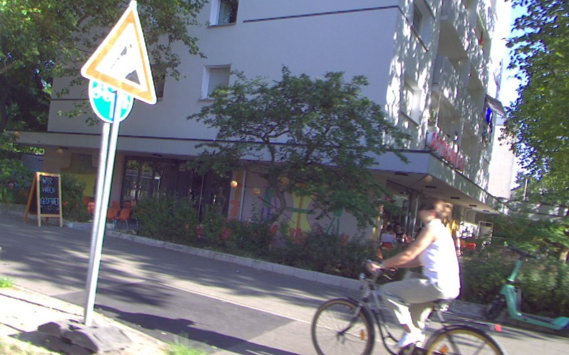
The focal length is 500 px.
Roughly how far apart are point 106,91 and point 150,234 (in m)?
7.72

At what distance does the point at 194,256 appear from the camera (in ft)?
35.4

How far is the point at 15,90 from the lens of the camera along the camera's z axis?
98.9 ft

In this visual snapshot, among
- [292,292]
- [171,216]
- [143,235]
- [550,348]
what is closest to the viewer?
[550,348]

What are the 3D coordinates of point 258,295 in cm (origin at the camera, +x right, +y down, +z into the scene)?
(-40, 175, 754)

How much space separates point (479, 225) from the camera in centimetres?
3256

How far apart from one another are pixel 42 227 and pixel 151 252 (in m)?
4.06

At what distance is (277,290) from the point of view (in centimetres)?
826

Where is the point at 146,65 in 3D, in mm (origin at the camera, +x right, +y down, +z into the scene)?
(-1267, -981, 4507)

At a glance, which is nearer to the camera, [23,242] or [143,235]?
[23,242]

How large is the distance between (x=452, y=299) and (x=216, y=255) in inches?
283

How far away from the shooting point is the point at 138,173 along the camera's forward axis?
842 inches

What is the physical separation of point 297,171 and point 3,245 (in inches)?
243

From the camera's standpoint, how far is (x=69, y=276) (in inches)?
284

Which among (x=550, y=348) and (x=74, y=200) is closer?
(x=550, y=348)

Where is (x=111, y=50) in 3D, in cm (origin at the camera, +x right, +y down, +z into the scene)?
(-146, -103, 413)

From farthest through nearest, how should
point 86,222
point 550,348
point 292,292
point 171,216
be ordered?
point 86,222 → point 171,216 → point 292,292 → point 550,348

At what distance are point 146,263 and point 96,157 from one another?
13899 millimetres

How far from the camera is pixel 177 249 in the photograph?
443 inches

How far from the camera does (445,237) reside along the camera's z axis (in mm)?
4251

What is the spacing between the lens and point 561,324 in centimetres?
751

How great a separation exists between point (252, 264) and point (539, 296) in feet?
17.0

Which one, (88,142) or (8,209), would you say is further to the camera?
(88,142)
